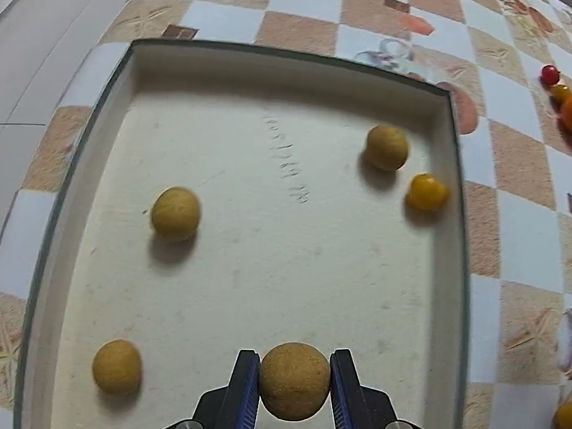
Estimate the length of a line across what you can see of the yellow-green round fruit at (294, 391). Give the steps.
Actual span ≈ 2.5 cm
Edge pixels: (294, 342), (294, 421)
Span in the image = 421 − 342 = 79 px
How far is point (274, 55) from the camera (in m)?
0.195
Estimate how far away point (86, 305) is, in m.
0.172
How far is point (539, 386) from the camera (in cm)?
19.2
